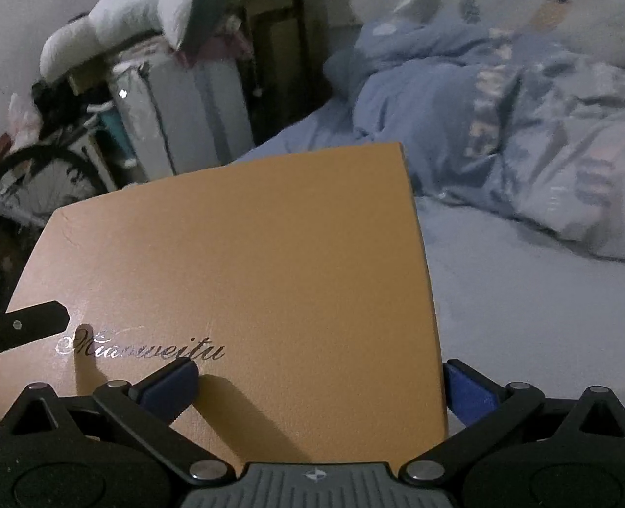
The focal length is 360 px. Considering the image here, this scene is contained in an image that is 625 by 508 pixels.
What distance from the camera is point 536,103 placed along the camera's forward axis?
2.042 ft

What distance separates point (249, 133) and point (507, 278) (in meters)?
0.981

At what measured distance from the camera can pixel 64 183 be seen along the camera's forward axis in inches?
44.11

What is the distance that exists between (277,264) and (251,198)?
0.145ft

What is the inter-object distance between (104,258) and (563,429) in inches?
8.28

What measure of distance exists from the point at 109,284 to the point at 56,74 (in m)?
1.160

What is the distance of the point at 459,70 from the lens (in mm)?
651

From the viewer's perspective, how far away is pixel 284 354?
129 millimetres

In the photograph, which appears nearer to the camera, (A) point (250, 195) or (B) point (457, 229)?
(A) point (250, 195)

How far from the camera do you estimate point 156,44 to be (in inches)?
33.95

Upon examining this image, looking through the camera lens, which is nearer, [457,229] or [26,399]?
[26,399]

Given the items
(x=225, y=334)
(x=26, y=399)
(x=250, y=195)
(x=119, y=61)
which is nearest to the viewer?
(x=26, y=399)

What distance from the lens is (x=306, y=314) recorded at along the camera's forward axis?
13.8cm

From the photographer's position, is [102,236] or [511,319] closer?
[102,236]

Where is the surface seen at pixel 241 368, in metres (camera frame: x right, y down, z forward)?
(-0.026, 0.042, 0.129)

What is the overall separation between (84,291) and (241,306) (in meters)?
0.097

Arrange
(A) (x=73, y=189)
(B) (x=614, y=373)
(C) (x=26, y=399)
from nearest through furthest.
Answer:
(C) (x=26, y=399)
(B) (x=614, y=373)
(A) (x=73, y=189)

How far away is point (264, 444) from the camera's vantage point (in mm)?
108

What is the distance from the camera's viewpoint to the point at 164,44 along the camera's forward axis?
33.58 inches

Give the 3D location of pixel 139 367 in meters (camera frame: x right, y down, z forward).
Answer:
(-0.072, 0.046, 0.134)

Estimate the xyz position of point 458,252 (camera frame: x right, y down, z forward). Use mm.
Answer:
(241, -5, 572)

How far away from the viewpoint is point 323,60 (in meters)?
1.244

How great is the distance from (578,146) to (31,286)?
80.1cm
